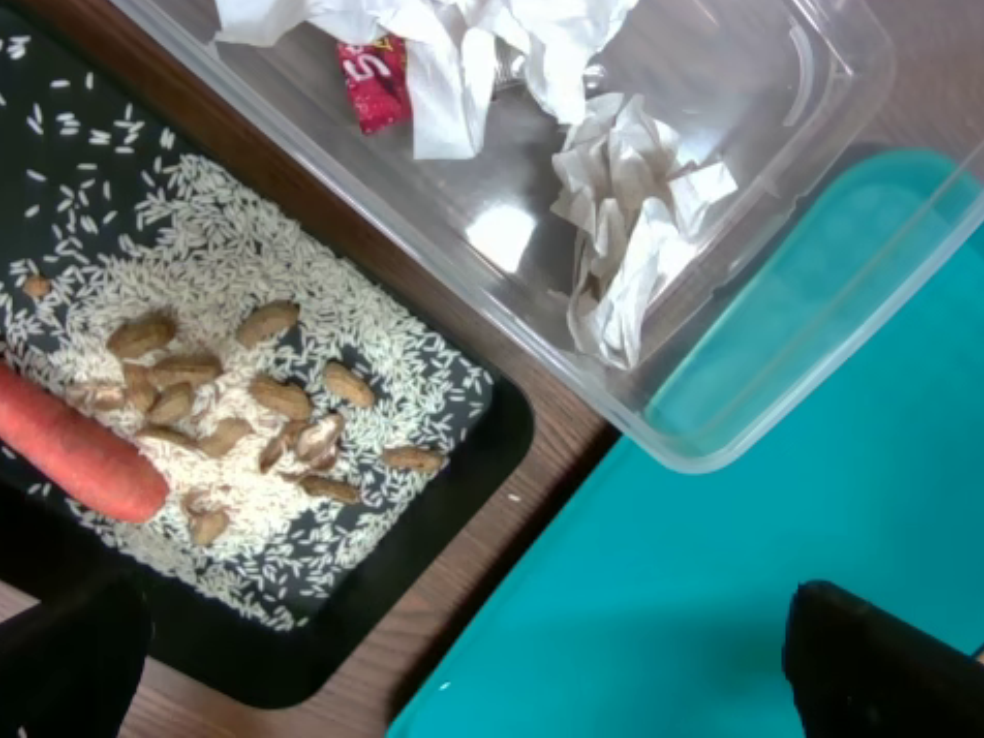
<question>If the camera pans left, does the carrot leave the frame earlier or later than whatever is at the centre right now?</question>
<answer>Later</answer>
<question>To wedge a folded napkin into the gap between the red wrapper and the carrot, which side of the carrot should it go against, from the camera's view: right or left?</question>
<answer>Right</answer>
